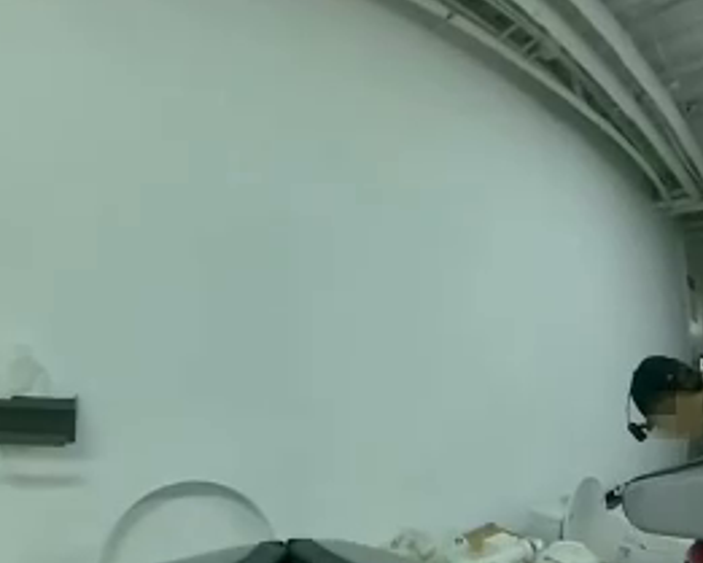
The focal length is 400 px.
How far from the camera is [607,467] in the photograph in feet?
5.899

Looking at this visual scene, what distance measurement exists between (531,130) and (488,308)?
0.915 m

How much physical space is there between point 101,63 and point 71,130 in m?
0.185

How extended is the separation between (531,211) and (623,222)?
1.113m

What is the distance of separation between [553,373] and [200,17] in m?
1.658

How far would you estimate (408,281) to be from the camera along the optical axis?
1.142m

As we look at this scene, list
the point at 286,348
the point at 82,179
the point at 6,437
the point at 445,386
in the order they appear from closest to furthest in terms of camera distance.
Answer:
the point at 6,437 < the point at 82,179 < the point at 286,348 < the point at 445,386

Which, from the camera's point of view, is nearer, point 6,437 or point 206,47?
point 6,437

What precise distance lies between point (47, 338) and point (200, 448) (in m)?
0.374

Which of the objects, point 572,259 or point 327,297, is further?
point 572,259

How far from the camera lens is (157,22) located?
851 mm

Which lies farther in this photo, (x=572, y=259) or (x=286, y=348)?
(x=572, y=259)

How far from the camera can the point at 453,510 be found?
1.121 metres

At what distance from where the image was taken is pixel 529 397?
141.5 centimetres

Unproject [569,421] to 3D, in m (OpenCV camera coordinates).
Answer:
(0.929, 0.551, 1.586)

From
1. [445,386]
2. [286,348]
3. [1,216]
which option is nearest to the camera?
[1,216]

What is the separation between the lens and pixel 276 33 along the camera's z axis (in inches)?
41.07

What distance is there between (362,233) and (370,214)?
0.214ft

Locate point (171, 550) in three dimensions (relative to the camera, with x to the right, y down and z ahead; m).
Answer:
(-0.283, 0.436, 0.527)

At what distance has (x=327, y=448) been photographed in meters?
0.906

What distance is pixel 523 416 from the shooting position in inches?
54.48

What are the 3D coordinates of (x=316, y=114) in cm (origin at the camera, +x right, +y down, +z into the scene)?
(-8.2, -44.3, 106.3)

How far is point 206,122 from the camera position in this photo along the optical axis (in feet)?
2.879
